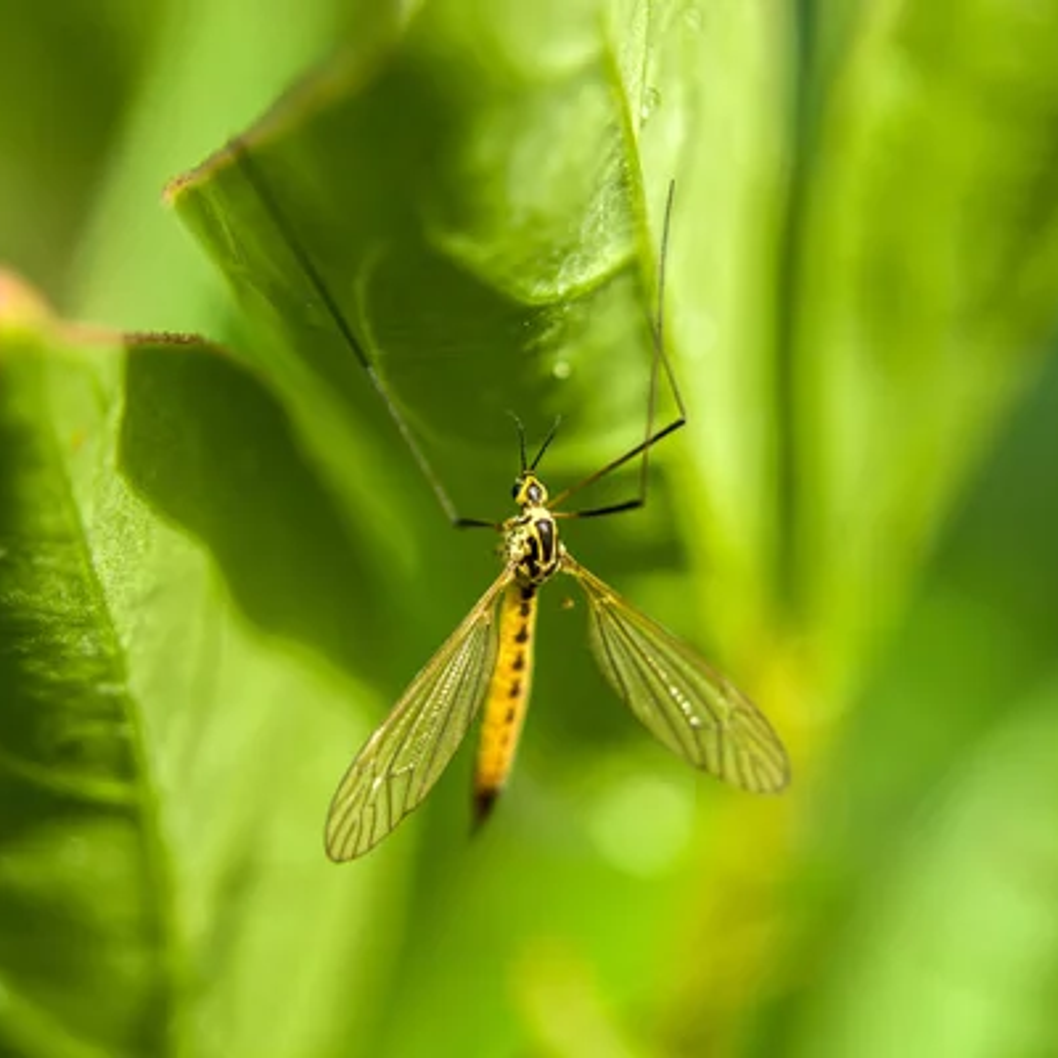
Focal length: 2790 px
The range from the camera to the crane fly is 14.7 centimetres.
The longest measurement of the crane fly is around 3.5 centimetres.
